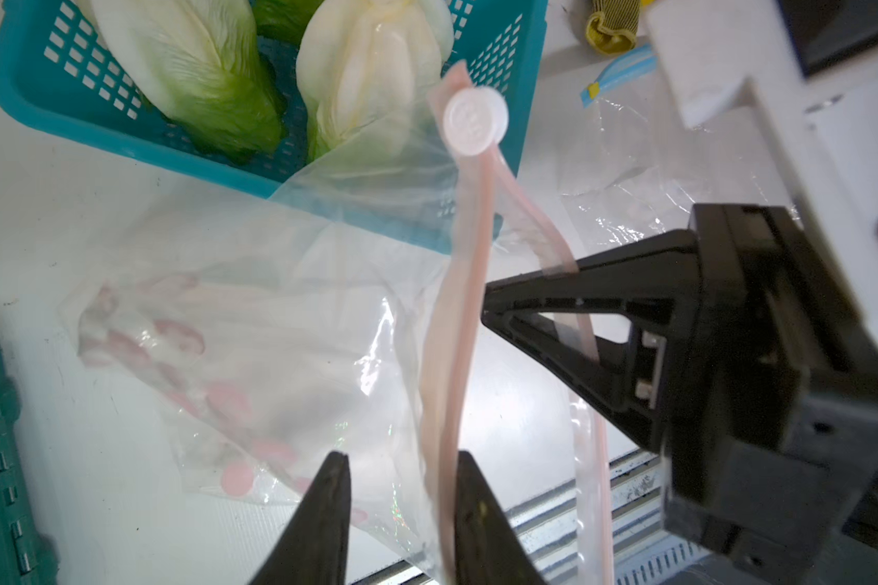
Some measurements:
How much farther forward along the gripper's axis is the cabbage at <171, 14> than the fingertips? 18.5 cm
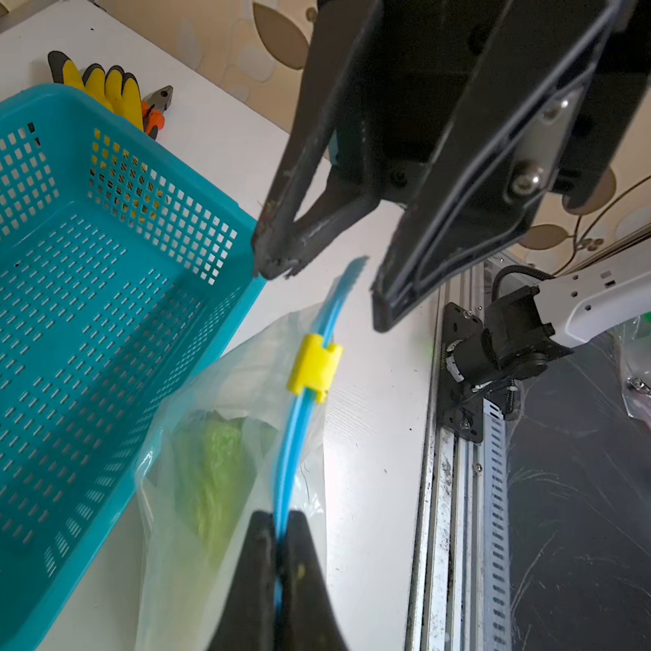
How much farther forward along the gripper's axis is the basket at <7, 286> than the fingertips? 26.3 cm
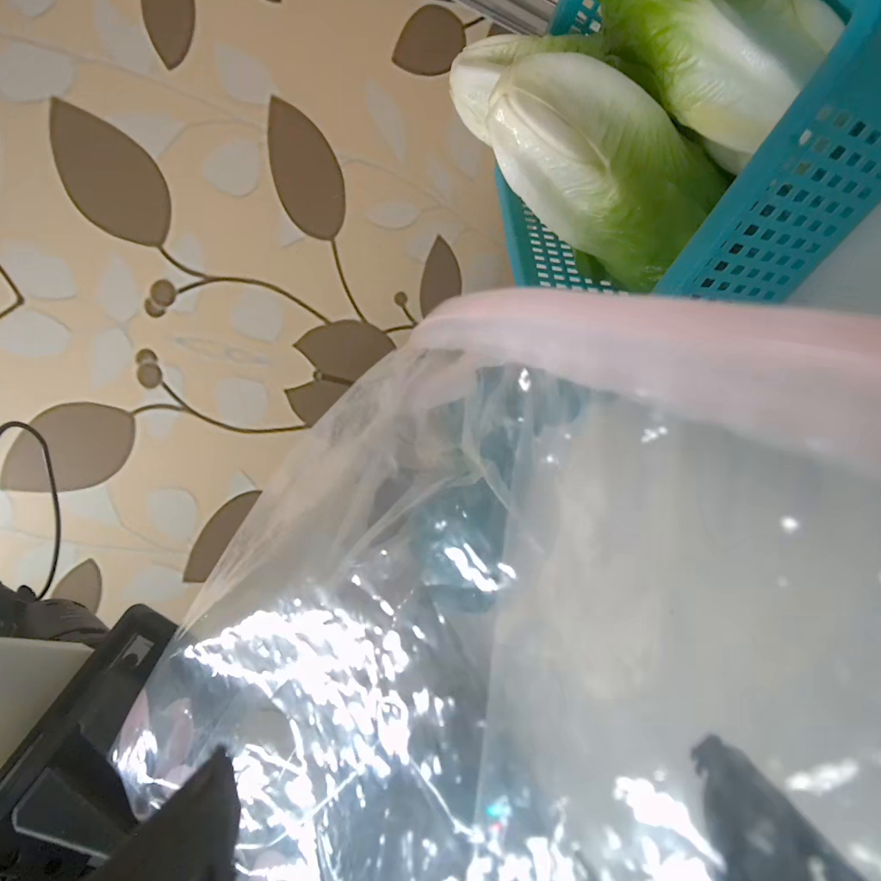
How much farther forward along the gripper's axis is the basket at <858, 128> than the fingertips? 22.8 cm
